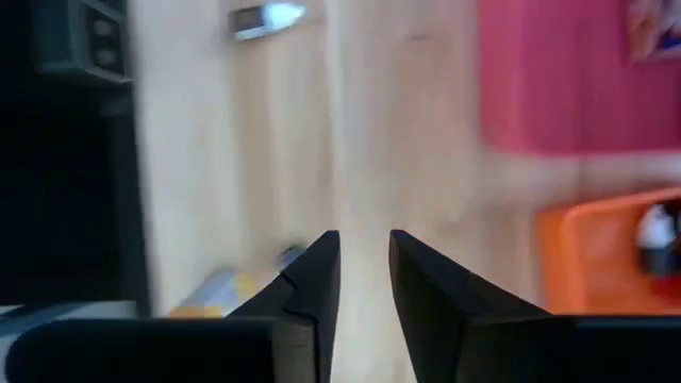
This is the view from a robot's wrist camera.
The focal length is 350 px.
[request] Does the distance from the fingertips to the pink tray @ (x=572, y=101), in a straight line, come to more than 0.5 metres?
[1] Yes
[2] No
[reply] 2
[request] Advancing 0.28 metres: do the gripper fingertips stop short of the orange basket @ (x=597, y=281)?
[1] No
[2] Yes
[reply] 1
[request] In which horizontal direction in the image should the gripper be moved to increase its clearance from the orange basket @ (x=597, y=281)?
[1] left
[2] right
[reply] 1
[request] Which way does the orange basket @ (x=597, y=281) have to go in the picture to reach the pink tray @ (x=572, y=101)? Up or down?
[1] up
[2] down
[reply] 1
